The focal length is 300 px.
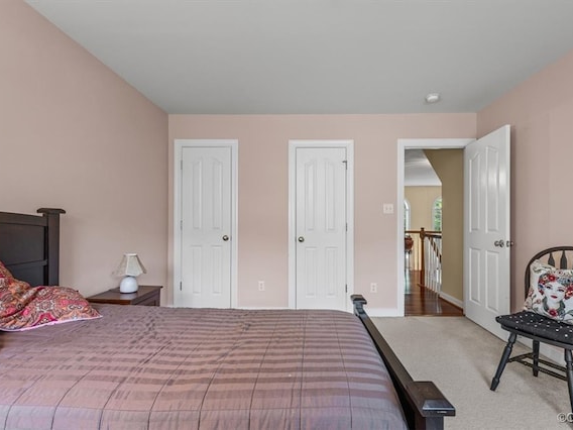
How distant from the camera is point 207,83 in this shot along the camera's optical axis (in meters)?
2.82

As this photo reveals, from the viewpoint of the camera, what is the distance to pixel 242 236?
3653 mm

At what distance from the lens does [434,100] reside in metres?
3.05

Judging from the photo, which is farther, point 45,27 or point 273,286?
point 273,286

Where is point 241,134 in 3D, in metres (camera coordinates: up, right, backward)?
(0.96, -0.53, -3.67)

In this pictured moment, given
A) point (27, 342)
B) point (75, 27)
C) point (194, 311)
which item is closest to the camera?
point (27, 342)

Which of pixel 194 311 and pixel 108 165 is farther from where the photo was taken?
pixel 108 165

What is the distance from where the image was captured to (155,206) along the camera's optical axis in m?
3.44

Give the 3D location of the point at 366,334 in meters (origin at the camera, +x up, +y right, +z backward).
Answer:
(-0.54, 0.36, -1.35)

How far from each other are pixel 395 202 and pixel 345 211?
1.96 ft

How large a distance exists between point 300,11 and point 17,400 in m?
2.14

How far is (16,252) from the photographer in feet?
5.61

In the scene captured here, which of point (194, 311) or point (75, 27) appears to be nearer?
point (194, 311)

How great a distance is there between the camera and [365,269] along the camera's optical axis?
355cm

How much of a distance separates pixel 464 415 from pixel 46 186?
9.53ft

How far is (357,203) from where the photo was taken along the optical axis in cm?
357

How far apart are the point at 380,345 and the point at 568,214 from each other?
6.55ft

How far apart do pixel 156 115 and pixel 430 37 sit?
111 inches

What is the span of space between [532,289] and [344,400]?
6.56 feet

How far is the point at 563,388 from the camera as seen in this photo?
196cm

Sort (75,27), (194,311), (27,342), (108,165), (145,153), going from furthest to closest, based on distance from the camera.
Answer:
(145,153), (108,165), (75,27), (194,311), (27,342)

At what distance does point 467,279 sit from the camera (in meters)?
3.35

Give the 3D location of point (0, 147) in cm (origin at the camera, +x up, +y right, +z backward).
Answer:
(36, -155, -171)
